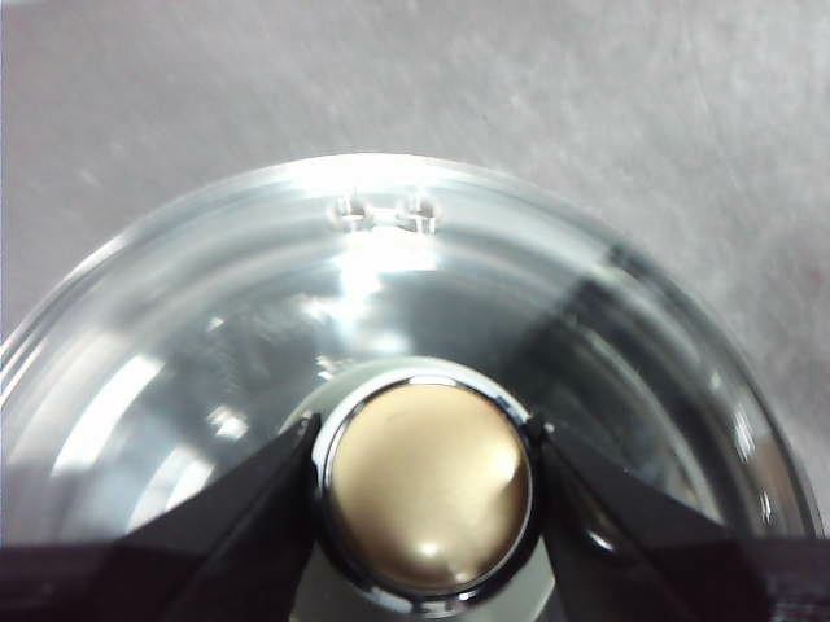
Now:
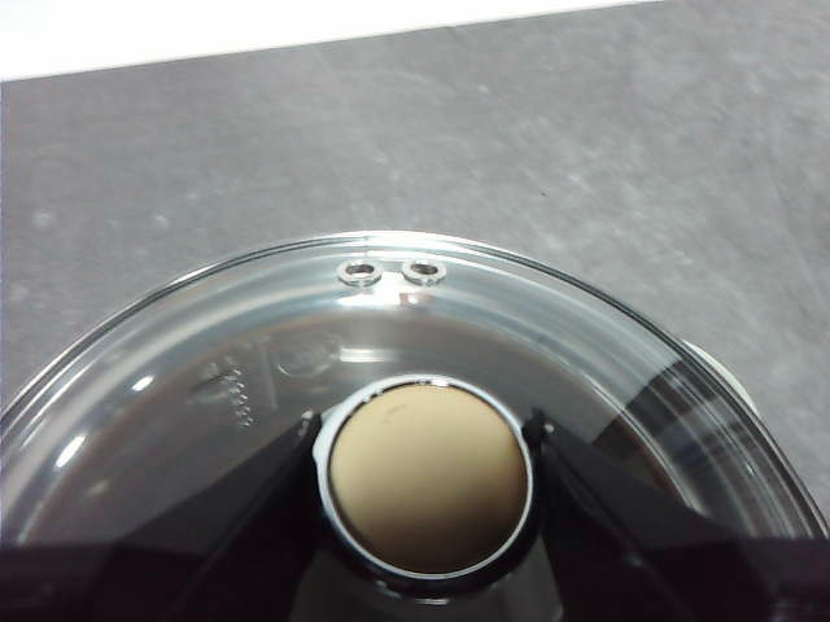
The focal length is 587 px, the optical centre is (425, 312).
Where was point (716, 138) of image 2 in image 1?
[647, 48]
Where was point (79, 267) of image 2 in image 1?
[5, 236]
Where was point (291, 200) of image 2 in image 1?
[225, 143]
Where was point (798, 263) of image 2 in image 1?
[728, 173]
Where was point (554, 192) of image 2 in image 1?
[496, 116]
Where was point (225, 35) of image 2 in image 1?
out of view
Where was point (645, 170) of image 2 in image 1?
[582, 87]
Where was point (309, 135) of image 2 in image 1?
[233, 68]
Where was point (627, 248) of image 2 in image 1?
[571, 170]
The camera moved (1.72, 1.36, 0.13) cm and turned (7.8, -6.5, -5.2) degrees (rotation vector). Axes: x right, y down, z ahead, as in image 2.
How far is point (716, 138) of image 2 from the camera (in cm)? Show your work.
In image 1: (647, 48)
Lens distortion: small
Corrected for the turn = (647, 48) rotated by (-7.8, 6.5, 5.2) degrees = (734, 152)
Disparity in x = 734 - 716 = 18 px
Pixels from centre = 734 - 425 = 309 px
Depth = (focal length · move right - pixels from centre · move ahead) / disparity = (587 · 1.72 - 309 · 0.13) / 18 = (1009.64 - 40.17) / 18 = 969.47 / 18 = 53.9 cm
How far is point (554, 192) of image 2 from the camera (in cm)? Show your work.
In image 1: (496, 116)
Lens distortion: small
Corrected for the turn = (496, 116) rotated by (-7.8, 6.5, 5.2) degrees = (575, 208)
Disparity in x = 575 - 554 = 21 px
Pixels from centre = 575 - 425 = 150 px
Depth = (focal length · move right - pixels from centre · move ahead) / disparity = (587 · 1.72 - 150 · 0.13) / 21 = (1009.64 - 19.5) / 21 = 990.14 / 21 = 47.1 cm
